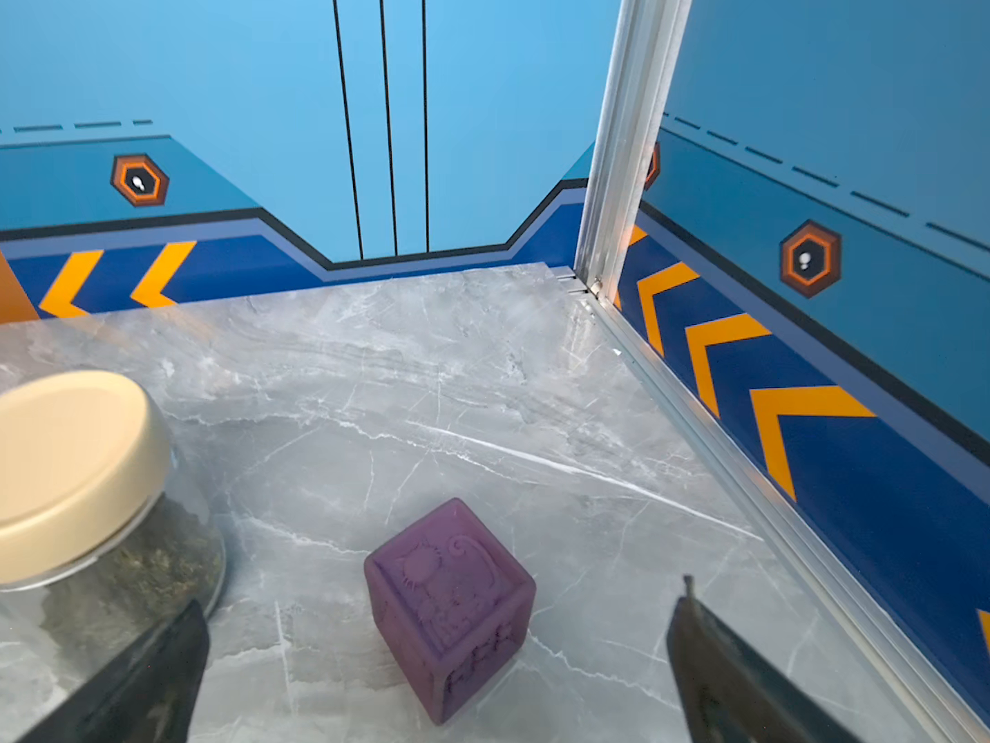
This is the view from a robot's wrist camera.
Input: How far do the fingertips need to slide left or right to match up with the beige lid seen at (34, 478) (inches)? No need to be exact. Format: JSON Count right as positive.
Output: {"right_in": -6}
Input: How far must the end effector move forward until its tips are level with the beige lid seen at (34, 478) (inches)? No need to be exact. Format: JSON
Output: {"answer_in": 3}
